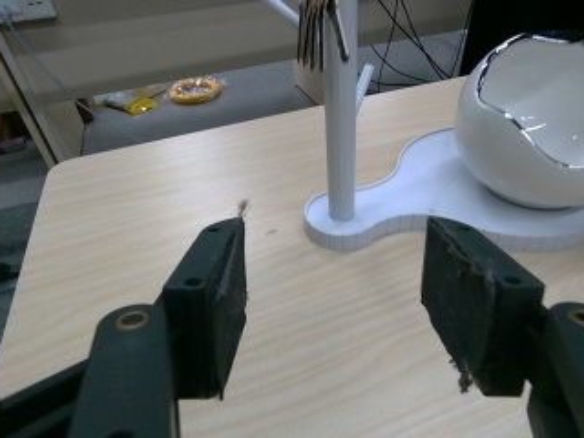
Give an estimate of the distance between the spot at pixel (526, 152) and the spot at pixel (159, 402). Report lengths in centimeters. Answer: Straight line: 26.5 centimeters.
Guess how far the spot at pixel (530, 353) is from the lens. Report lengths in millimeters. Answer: 70 millimeters from the camera.
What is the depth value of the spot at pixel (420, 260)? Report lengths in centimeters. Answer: Looks like 27.8 centimeters.
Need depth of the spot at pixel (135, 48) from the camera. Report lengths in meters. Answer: Roughly 1.468 meters from the viewpoint.
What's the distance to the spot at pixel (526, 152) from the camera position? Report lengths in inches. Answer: Looks like 9.7 inches.
